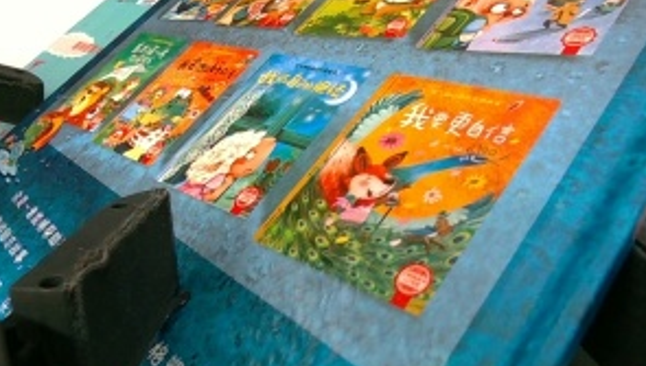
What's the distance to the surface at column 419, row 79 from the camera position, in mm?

104mm

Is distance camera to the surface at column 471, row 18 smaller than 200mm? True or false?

True

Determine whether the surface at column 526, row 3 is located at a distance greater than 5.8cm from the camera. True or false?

True

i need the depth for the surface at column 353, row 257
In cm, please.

8.0cm

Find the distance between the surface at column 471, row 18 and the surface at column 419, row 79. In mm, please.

25mm

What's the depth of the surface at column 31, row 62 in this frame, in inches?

11.3in

